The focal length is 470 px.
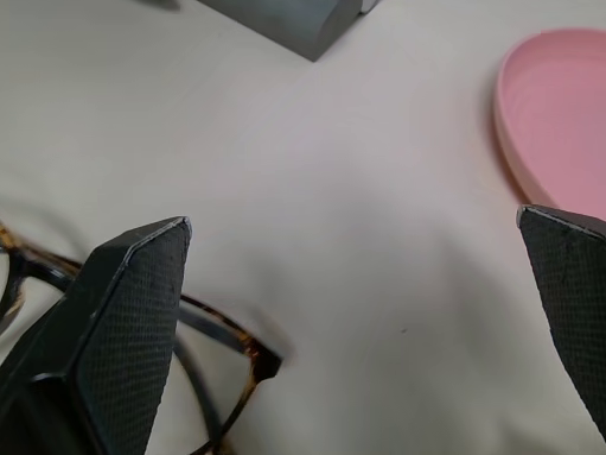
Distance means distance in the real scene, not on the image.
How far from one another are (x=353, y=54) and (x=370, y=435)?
0.189 m

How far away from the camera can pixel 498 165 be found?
0.218 meters

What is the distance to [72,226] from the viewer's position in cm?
15.5

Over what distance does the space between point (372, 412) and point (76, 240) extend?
0.351 feet

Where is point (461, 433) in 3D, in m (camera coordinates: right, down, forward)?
(0.047, 0.061, 0.141)

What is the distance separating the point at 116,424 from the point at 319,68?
0.666 ft

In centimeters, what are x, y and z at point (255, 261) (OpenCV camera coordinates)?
(-1.6, 1.1, 16.0)

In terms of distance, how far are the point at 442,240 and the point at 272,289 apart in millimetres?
70

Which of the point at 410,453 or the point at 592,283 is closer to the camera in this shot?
the point at 592,283

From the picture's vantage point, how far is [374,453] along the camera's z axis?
134mm

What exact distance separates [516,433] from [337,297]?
0.220ft

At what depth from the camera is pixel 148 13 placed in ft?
0.760

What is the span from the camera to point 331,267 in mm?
165

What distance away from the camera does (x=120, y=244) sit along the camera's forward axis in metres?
0.077

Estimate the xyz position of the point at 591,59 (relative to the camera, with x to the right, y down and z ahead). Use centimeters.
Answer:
(17.8, -10.3, 28.1)

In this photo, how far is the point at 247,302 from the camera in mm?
151

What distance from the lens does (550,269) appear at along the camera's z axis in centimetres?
8.9

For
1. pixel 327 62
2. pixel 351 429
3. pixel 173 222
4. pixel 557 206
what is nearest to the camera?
pixel 173 222

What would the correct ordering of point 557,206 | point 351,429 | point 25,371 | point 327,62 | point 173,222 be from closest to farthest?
point 25,371
point 173,222
point 351,429
point 557,206
point 327,62

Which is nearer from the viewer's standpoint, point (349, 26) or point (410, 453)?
point (410, 453)

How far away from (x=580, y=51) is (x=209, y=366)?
0.935ft

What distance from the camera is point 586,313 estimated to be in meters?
0.078

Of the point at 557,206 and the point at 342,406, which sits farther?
the point at 557,206
